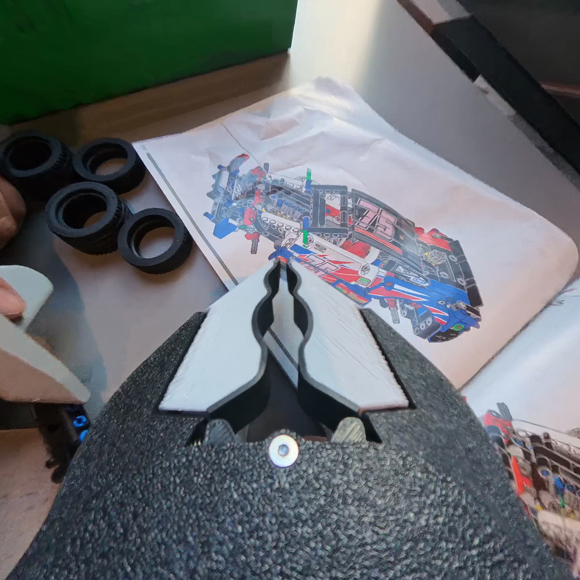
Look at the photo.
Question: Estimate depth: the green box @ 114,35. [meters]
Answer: Approximately 0.18 m.

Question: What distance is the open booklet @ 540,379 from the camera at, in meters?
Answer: Approximately 0.13 m.

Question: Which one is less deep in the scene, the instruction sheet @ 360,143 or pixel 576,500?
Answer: The nearer one is pixel 576,500.

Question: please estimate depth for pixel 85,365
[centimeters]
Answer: It's 15 cm away.

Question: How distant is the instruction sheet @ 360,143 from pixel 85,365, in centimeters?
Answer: approx 25 cm

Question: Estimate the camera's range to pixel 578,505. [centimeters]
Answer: Roughly 11 cm from the viewpoint.

